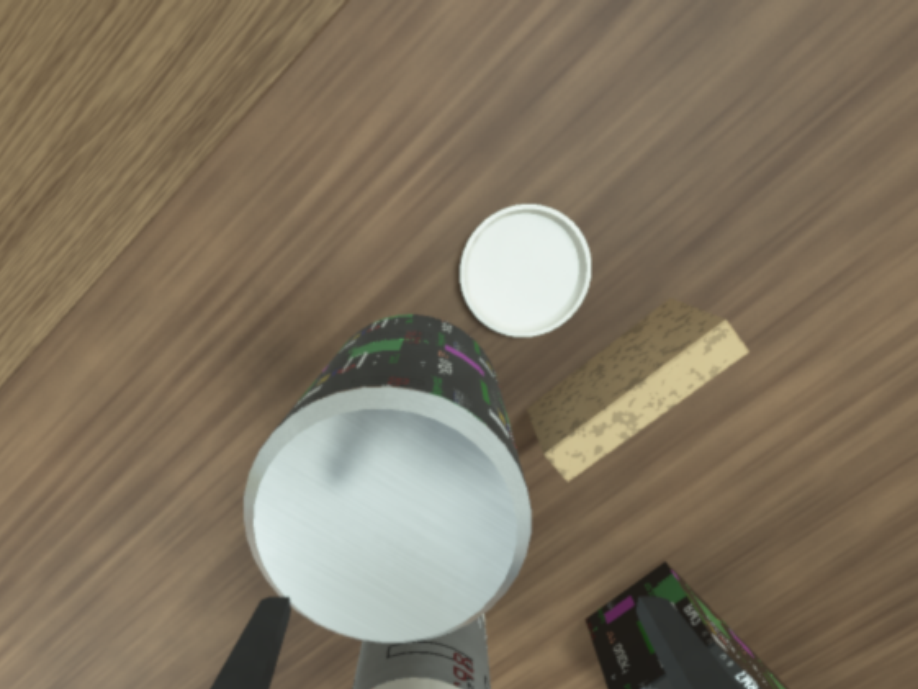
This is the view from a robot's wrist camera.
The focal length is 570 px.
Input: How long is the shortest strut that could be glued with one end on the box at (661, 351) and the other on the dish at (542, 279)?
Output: Approx. 22 millimeters.
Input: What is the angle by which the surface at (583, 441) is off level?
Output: Approx. 1 deg.
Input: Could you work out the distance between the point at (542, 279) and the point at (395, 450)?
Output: Approx. 122 millimeters.
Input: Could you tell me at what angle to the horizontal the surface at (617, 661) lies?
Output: Approx. 90 deg.
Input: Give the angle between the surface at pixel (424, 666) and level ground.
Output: Approx. 90 deg.
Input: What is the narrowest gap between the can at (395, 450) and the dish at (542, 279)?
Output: Approx. 8 millimeters.
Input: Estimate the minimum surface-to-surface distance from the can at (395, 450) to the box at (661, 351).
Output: Approx. 12 millimeters.
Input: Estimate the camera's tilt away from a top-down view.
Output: Approx. 13 deg.
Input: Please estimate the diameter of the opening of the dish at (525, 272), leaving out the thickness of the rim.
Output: Approx. 47 millimeters.
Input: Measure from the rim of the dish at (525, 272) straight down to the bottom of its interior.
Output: Approx. 7 millimeters.
